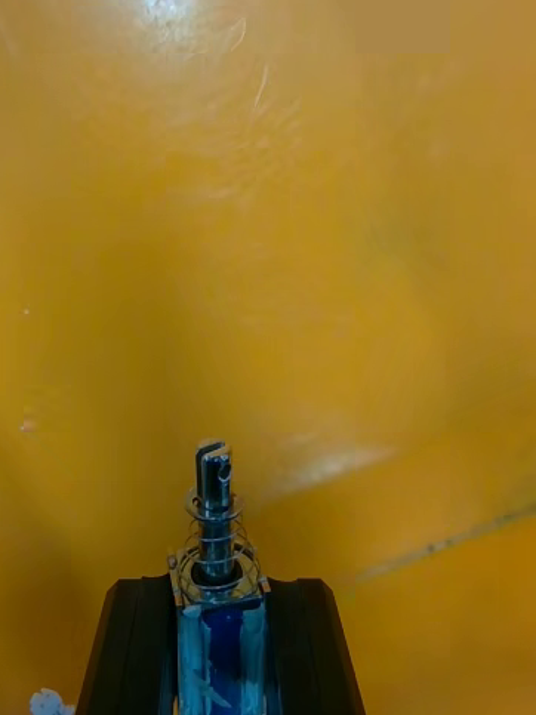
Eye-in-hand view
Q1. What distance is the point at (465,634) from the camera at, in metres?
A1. 0.20 metres.

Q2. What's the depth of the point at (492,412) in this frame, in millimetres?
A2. 208 millimetres.

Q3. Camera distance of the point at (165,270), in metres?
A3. 0.17 metres.

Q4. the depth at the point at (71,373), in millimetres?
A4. 176 millimetres.

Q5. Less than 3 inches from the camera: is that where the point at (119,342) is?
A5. No.

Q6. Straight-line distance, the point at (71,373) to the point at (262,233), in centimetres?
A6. 7 centimetres.

